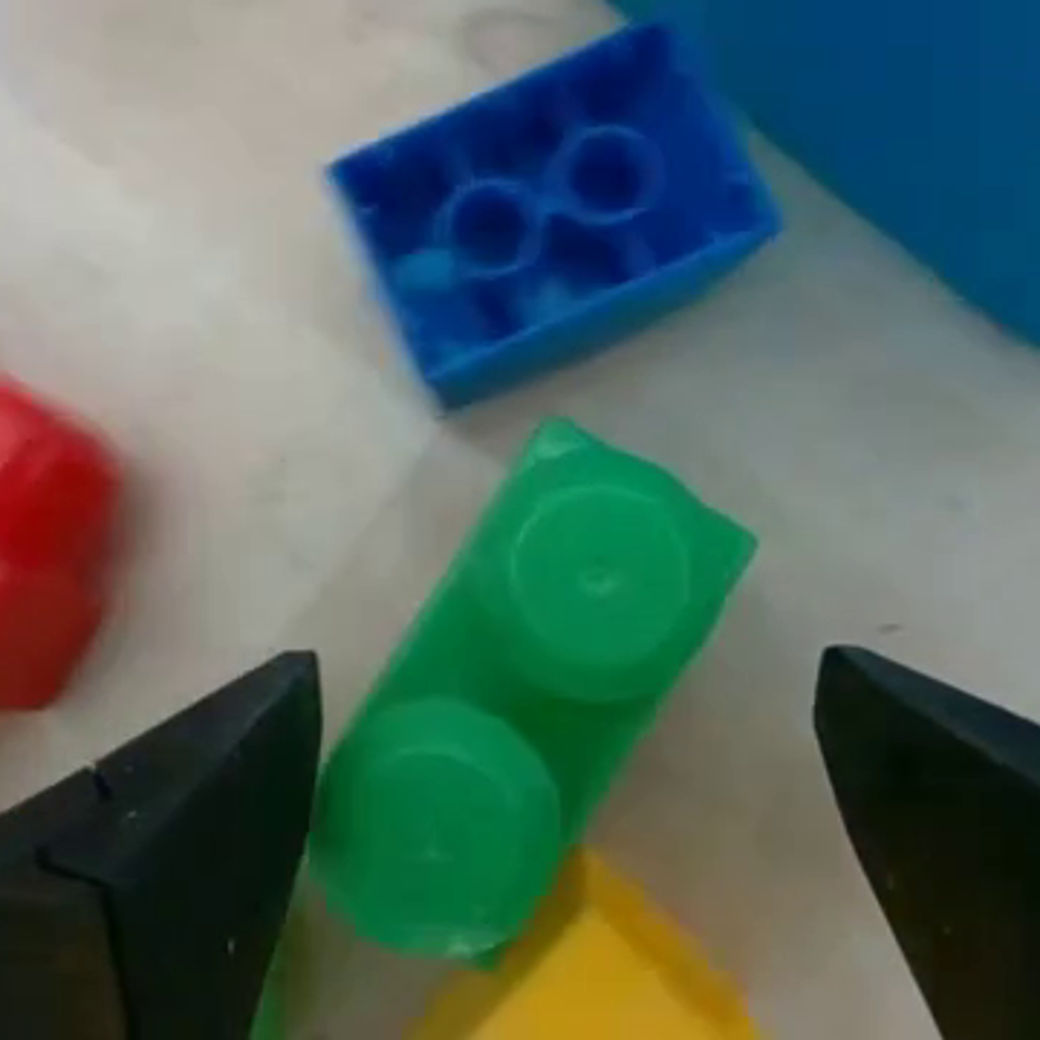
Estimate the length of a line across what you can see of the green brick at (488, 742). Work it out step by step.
Real size ≈ 5.9 cm
Edge pixels: (367, 935), (660, 471)
Size in the image = √((660 − 367)² + (935 − 471)²) = 549 px
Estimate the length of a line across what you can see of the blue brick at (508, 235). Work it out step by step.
Real size ≈ 5.0 cm
Edge pixels: (382, 293), (734, 132)
Size in the image = √((734 − 382)² + (293 − 132)²) = 387 px
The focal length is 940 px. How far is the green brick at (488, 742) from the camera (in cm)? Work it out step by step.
Depth = focal length × real size / size in the image = 940 × 5.9 / 549 = 10.1 cm
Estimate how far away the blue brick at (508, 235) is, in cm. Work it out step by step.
Depth = focal length × real size / size in the image = 940 × 5.0 / 387 = 12.1 cm
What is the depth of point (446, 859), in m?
0.098
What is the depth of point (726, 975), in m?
0.131
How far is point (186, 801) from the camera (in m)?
0.069
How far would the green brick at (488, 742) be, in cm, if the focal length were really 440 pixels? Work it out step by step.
Depth = focal length × real size / size in the image = 440 × 5.9 / 549 = 4.7 cm
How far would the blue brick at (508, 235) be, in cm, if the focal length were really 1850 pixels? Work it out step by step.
Depth = focal length × real size / size in the image = 1850 × 5.0 / 387 = 23.9 cm
